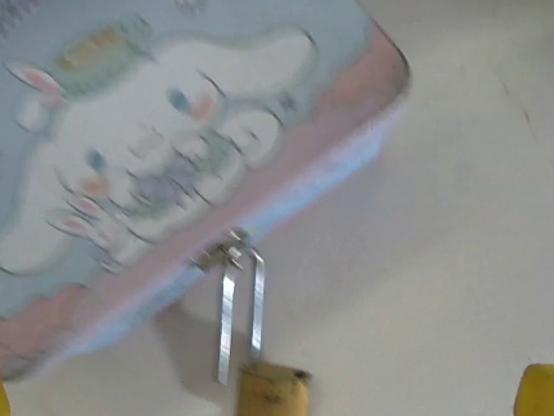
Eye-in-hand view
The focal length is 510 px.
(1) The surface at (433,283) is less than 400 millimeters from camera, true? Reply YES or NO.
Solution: YES.
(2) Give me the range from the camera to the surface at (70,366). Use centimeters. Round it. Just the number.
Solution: 24
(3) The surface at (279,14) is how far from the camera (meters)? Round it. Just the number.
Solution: 0.17
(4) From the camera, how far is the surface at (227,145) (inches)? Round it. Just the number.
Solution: 7
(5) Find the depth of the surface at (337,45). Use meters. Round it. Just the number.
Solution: 0.17
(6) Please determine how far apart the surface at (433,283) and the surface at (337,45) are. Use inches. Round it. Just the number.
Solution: 4
